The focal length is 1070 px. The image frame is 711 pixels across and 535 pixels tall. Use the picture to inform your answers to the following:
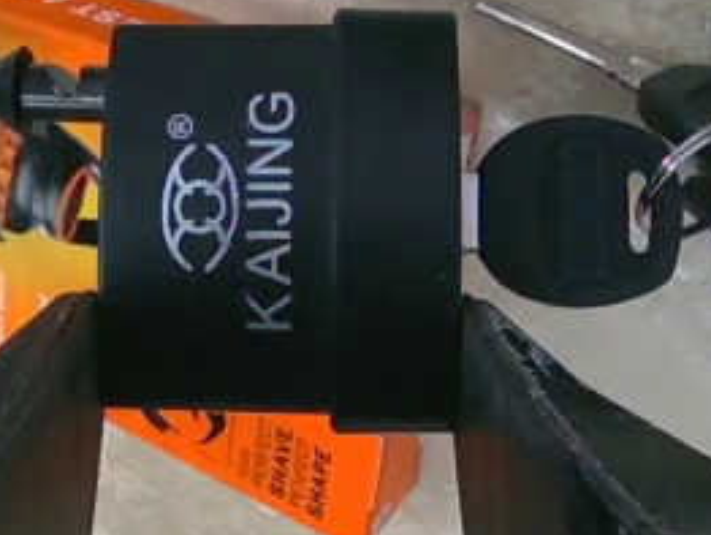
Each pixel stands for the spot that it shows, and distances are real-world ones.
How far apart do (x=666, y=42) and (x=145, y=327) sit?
97 millimetres

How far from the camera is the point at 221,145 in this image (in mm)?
138

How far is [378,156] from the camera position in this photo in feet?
0.447

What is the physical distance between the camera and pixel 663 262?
153mm

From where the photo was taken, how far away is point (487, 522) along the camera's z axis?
117 mm

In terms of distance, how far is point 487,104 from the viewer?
197mm

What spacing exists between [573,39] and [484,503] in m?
0.094

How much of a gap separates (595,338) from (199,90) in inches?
4.05

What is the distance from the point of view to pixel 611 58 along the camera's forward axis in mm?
181

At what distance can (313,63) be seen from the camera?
0.138 m

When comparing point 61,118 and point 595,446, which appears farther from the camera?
point 61,118

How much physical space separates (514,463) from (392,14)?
6.5 cm

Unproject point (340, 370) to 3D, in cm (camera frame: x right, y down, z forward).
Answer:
(-0.2, 1.3, 13.8)

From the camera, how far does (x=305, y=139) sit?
13.7 centimetres

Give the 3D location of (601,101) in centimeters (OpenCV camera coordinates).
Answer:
(4.2, -2.9, 18.6)

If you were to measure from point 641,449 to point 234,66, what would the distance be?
73mm

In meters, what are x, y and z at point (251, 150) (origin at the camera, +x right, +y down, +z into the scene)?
(-0.014, -0.015, 0.137)

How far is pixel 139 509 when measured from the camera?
1.022ft
